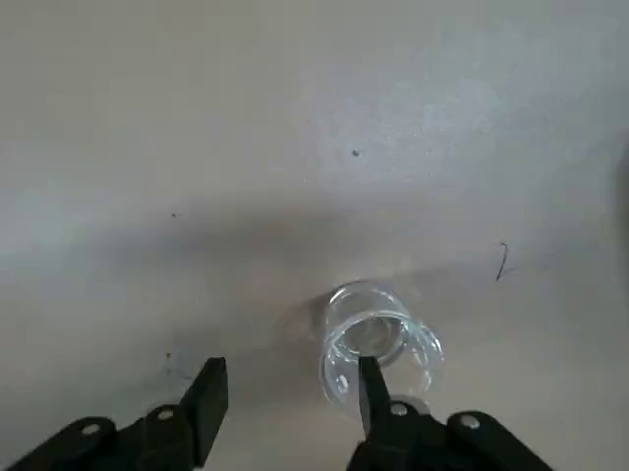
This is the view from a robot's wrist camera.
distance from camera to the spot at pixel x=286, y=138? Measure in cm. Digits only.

19.7

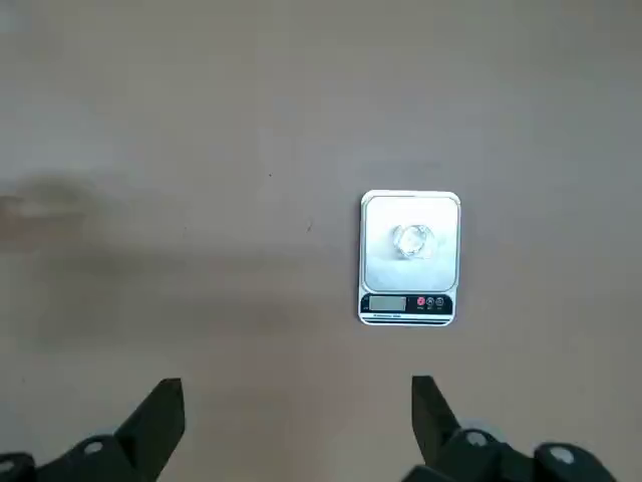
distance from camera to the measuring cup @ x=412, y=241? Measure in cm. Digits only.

56.2

